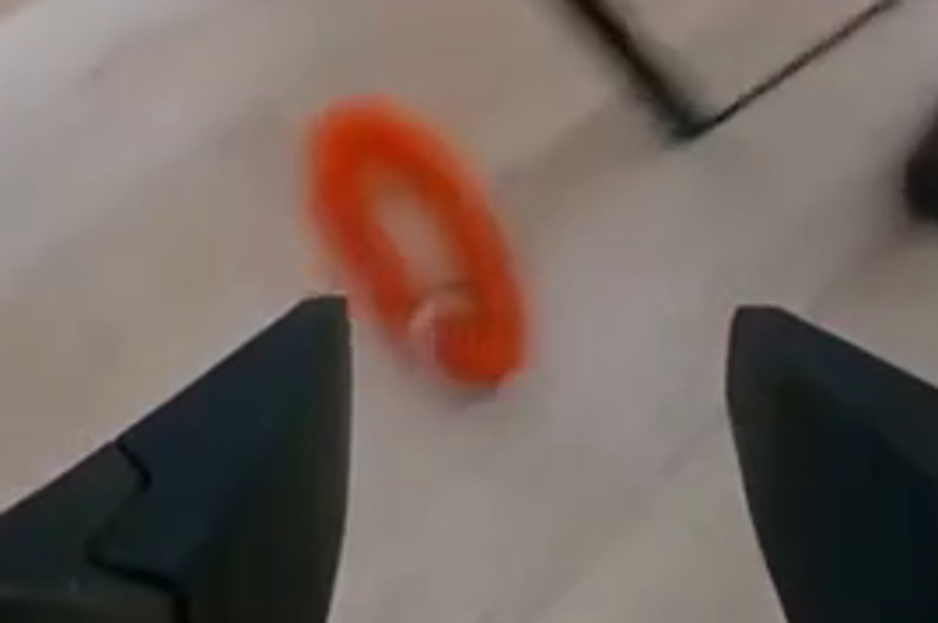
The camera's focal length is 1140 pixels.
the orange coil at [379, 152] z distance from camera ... 23.6 centimetres
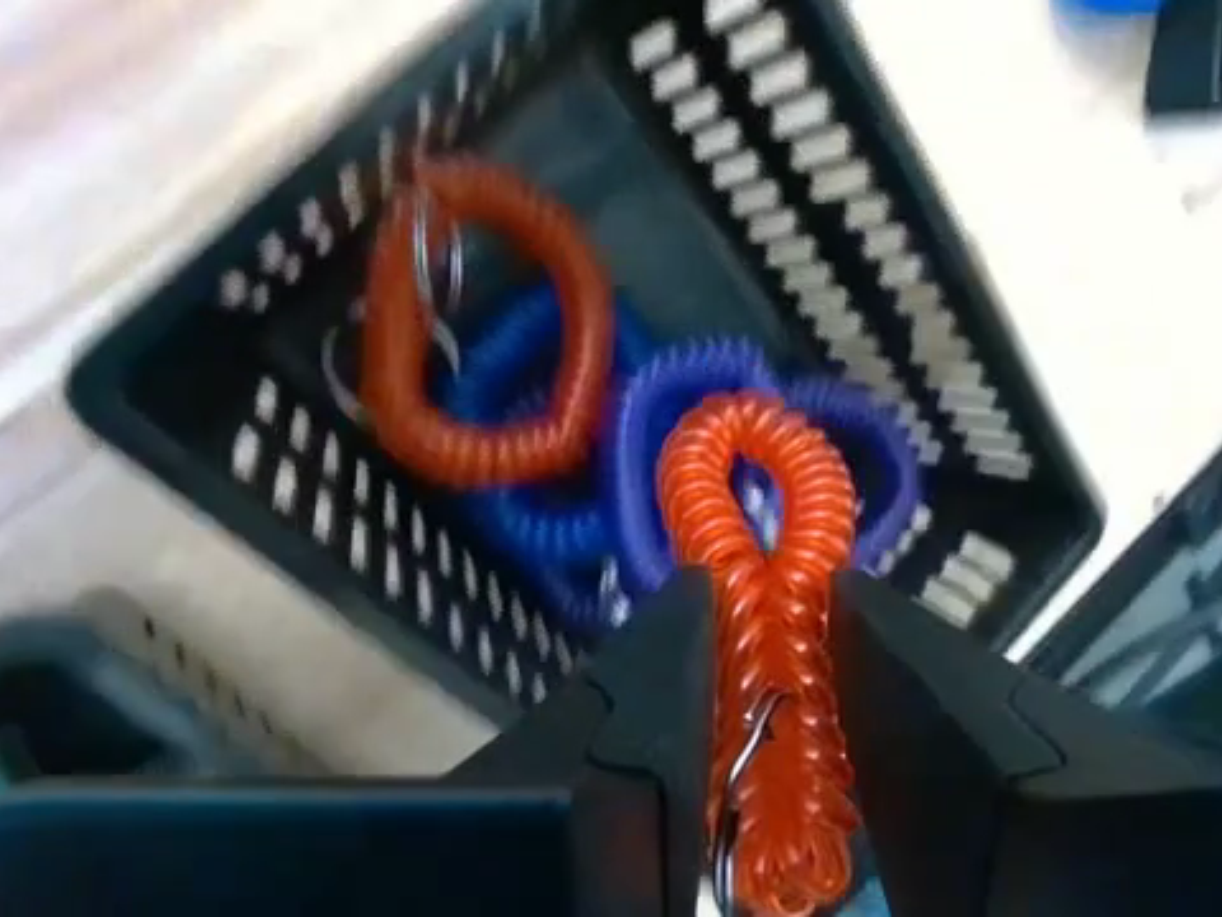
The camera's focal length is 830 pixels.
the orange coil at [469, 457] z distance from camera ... 14.3 centimetres
